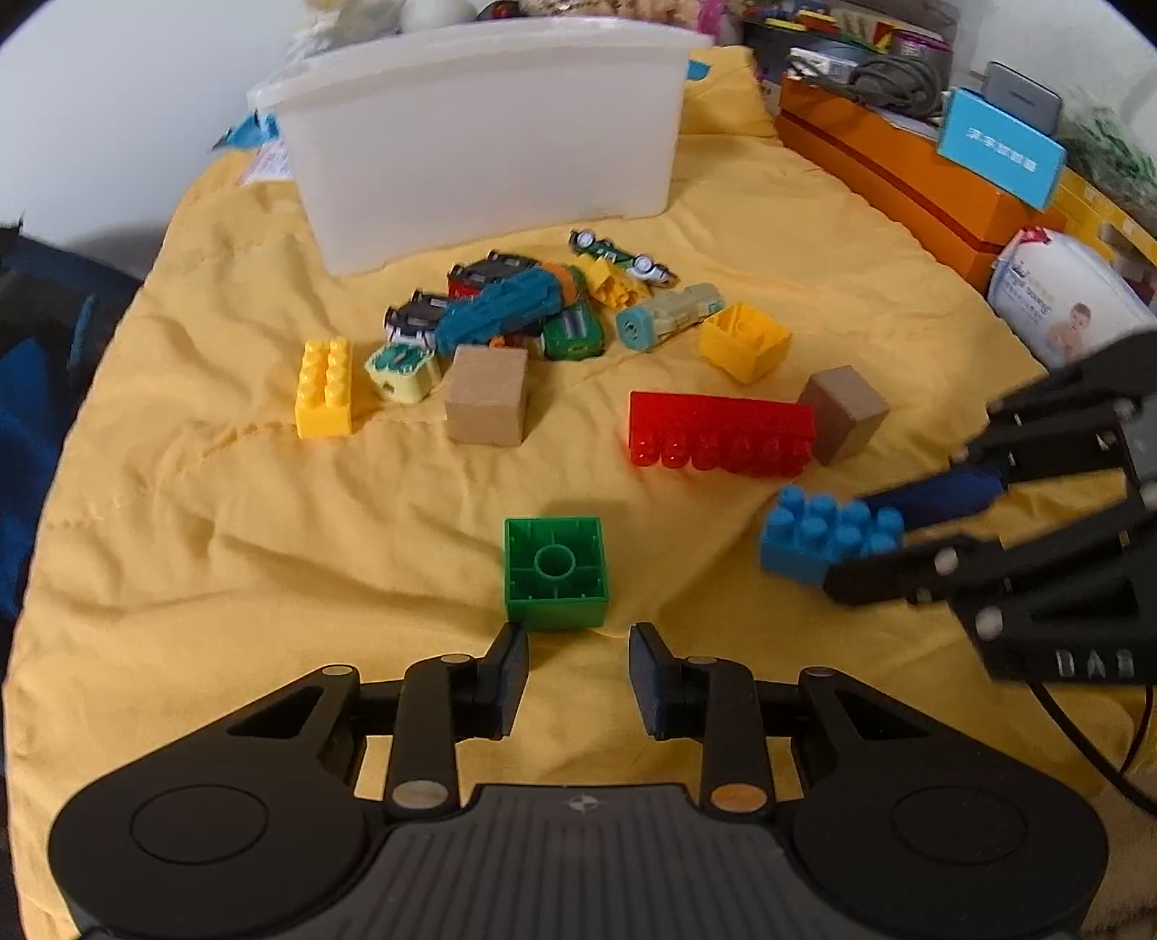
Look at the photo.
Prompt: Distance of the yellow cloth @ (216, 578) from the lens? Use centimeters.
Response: I'd estimate 16.8 centimeters.

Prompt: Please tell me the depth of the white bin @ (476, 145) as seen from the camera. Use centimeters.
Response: Its depth is about 24.8 centimeters.

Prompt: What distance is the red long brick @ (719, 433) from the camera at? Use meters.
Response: It's roughly 0.198 meters from the lens.

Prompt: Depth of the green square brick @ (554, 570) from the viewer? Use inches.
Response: Looks like 6.1 inches.

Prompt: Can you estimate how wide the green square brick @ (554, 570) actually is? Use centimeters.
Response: 2.8 centimeters or so.

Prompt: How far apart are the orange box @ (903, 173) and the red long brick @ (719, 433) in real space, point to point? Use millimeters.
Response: My estimate is 356 millimeters.

